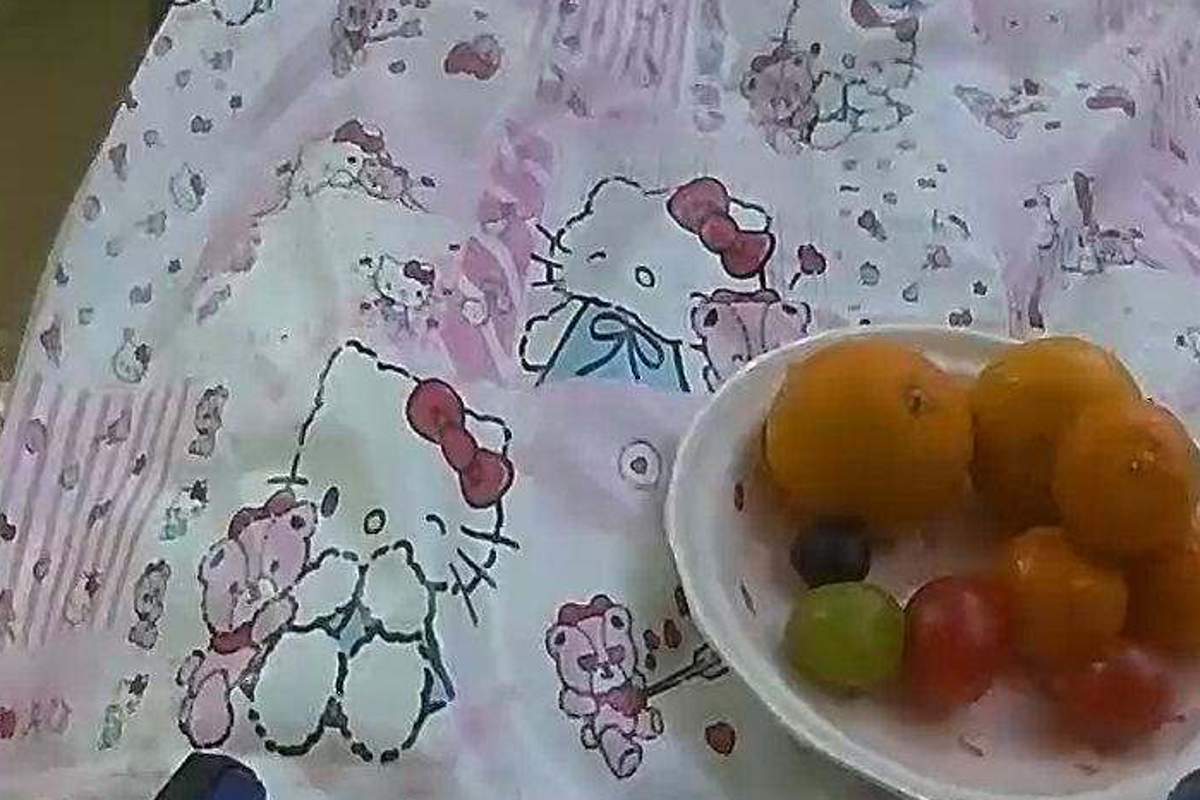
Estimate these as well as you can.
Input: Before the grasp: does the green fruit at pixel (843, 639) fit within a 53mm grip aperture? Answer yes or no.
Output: Yes
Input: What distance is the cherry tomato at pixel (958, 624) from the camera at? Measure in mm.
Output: It's 283mm away.
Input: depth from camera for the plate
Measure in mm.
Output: 275mm, roughly.
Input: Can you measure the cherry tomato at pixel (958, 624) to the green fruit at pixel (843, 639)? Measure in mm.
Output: Just about 33mm.
